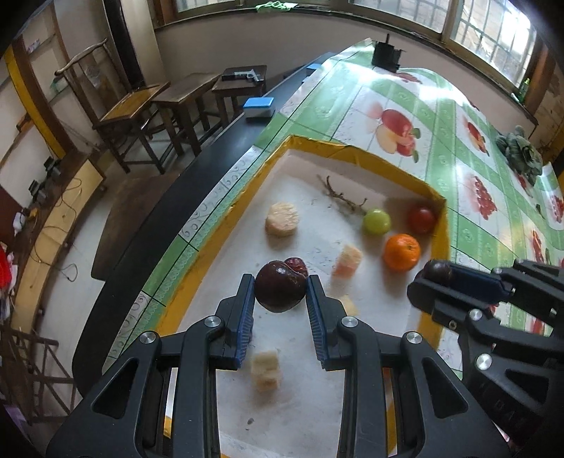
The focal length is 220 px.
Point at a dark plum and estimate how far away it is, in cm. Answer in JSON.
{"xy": [280, 290], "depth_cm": 11.2}
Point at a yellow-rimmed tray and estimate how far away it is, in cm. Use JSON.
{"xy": [356, 156], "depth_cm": 19.9}
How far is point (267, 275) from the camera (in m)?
0.115
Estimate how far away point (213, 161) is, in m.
0.250
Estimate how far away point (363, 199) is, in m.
0.217
